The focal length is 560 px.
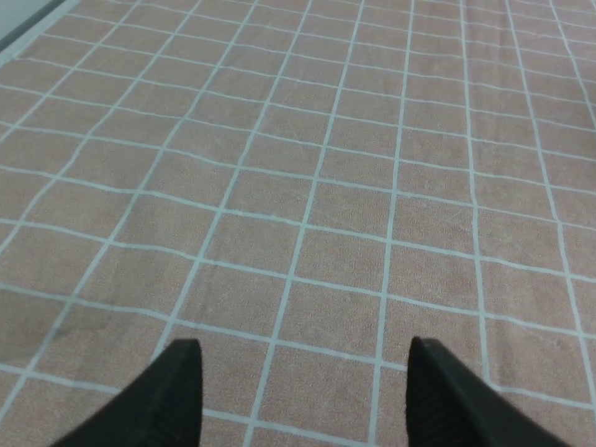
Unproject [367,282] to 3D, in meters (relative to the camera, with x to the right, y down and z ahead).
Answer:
(0.036, 0.031, 0.293)

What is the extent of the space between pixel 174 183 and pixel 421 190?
15.1cm

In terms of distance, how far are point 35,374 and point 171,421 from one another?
17.4cm

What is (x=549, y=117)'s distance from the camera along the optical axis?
1.405 ft

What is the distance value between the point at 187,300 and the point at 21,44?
11.43 inches

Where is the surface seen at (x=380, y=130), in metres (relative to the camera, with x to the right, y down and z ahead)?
(0.058, -0.065, 0.394)

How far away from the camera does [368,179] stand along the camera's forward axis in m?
0.355

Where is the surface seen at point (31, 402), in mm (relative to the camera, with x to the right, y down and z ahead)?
(-108, 73, 225)

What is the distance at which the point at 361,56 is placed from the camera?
1.547 feet

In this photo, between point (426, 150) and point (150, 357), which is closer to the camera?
point (150, 357)

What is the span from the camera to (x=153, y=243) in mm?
298

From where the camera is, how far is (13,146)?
0.344 meters

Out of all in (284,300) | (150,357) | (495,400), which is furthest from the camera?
(284,300)

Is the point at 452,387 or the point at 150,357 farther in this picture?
the point at 150,357

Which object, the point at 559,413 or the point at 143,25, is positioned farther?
the point at 143,25

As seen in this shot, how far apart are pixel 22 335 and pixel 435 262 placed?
0.684ft

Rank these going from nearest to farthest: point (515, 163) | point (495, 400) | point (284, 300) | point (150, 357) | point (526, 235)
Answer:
point (495, 400) < point (150, 357) < point (284, 300) < point (526, 235) < point (515, 163)

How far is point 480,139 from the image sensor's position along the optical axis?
39.7 centimetres

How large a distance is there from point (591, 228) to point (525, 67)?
0.196 metres

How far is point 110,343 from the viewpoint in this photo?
25.0 cm

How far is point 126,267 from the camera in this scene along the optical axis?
0.284 meters

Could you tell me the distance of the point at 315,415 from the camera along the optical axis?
0.773 feet

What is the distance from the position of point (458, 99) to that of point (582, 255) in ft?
0.537
